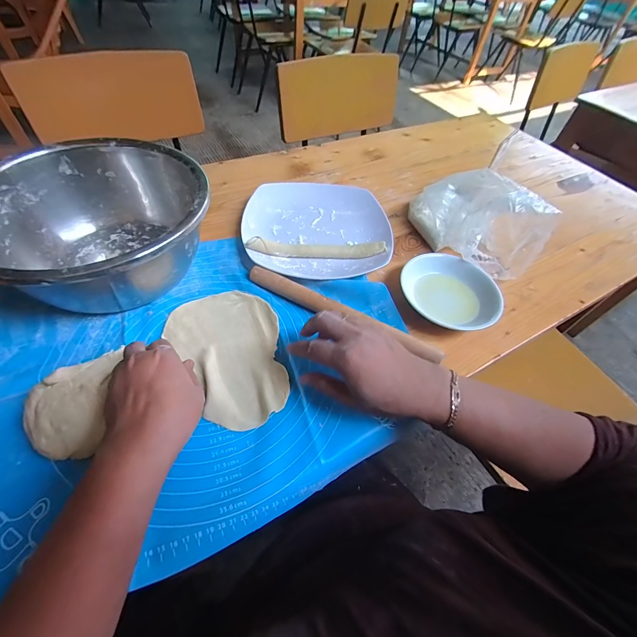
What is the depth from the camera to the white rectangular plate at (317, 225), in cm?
51.7
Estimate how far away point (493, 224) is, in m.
0.445
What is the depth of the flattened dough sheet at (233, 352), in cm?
38.1
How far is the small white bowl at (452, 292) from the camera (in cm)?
44.3
